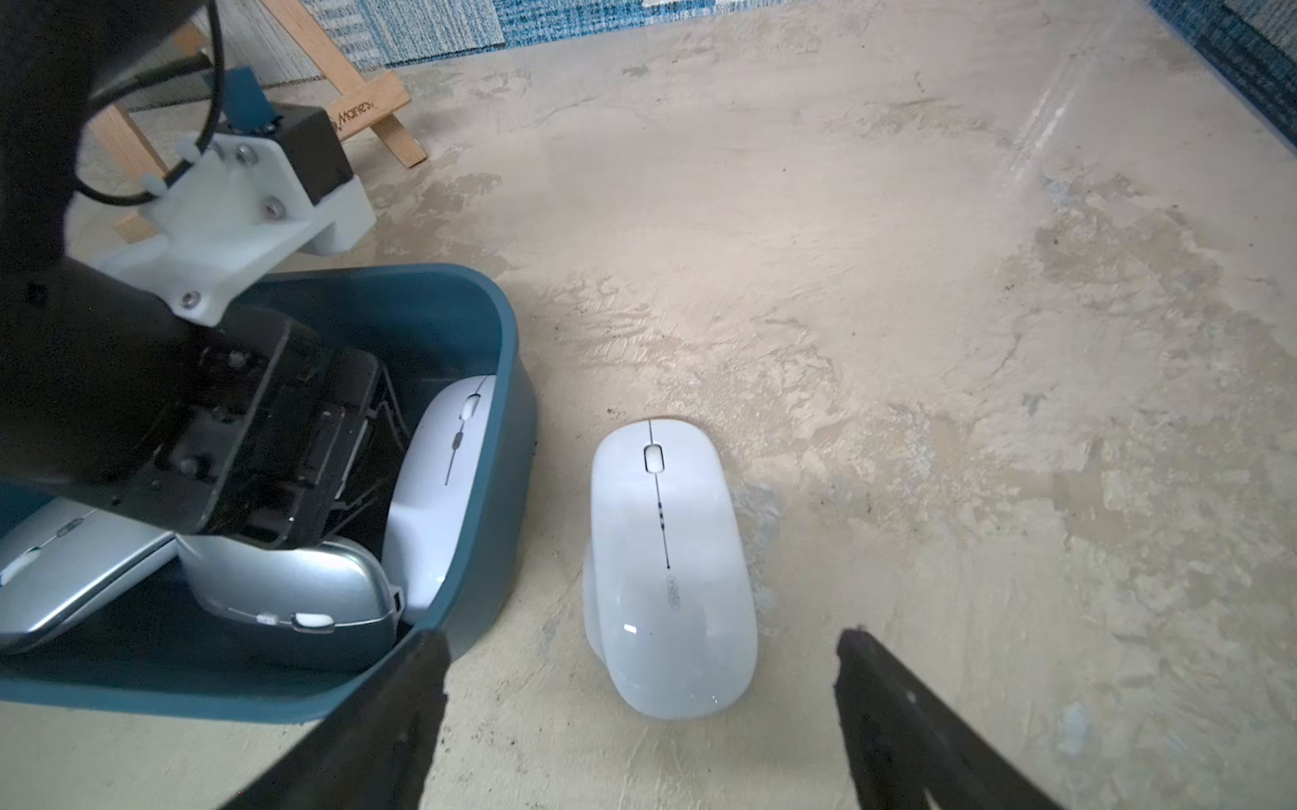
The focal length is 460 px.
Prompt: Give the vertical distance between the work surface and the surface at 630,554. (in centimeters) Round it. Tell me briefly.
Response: Measured up from the work surface, the surface at 630,554 is at 3 cm.

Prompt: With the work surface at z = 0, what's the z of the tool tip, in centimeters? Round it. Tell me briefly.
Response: The tool tip's height over the work surface is 10 cm.

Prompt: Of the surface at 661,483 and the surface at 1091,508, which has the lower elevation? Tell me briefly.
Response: Of the surface at 661,483 and the surface at 1091,508, the surface at 1091,508 is lower.

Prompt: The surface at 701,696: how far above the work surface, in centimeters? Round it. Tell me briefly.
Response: Relative to the work surface, the height of the surface at 701,696 is 2 cm.

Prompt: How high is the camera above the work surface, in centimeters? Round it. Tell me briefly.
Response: The lens's height over the work surface is 20 cm.

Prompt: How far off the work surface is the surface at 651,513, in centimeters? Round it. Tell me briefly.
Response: Relative to the work surface, the height of the surface at 651,513 is 3 cm.

